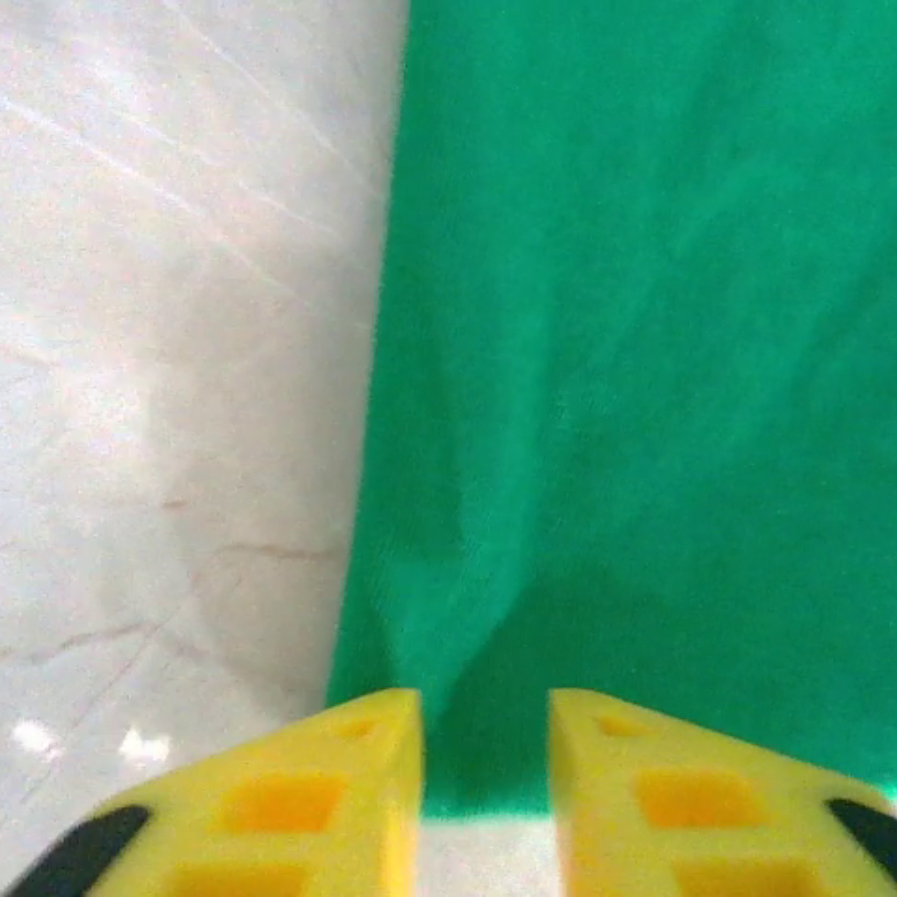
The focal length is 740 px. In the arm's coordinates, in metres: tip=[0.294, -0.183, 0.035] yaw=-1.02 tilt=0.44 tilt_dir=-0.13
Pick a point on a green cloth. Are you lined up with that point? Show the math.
Green cloth: at (727, 438)
Where the gripper would land: (460, 688)
Gap right in the image ≈ 0.040 m
Gap up in the image ≈ 0.034 m
Image right, in the arm's axes = (cos(yaw), sin(yaw)) = (cos(-1.02), sin(-1.02)) = (0.523, -0.852)
Image up, in the arm's axes = (-sin(yaw), cos(yaw)) = (0.852, 0.523)
Move = gap right × image right + gap up × image up = 0.040 × (0.523, -0.852) + 0.034 × (0.852, 0.523) = (0.050, -0.016) m
Target = tip + move = (0.294, -0.183) + (0.050, -0.016) = (0.344, -0.199) m
Distance to move = √(0.050² + (-0.016)²) = 0.052 m
Lined up (within 0.02 m)? 0.052 ≥ 0.02, so no
